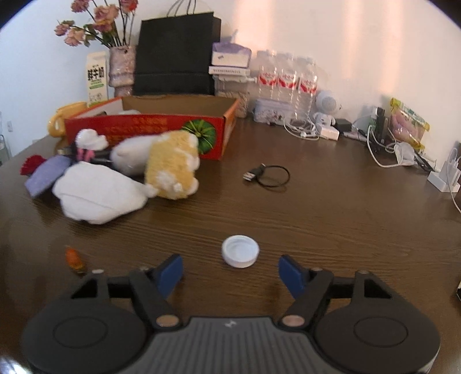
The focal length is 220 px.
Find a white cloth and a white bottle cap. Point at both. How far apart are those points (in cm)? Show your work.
White cloth: pixel (93, 194), depth ≈ 19.6 cm
White bottle cap: pixel (241, 251), depth ≈ 17.9 cm
Gap across the image ≈ 16.4 cm
Depth gap = 19.6 - 17.9 = 1.7 cm
Distance = sqrt(gap across the image^2 + depth gap^2) = sqrt(16.4^2 + 1.7^2) = 16.5 cm
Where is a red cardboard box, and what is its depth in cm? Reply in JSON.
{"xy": [210, 131], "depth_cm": 30.2}
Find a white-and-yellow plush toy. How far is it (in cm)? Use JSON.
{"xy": [173, 161], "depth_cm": 21.4}
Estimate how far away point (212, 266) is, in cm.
17.7
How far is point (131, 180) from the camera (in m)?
0.23
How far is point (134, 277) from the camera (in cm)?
8.1
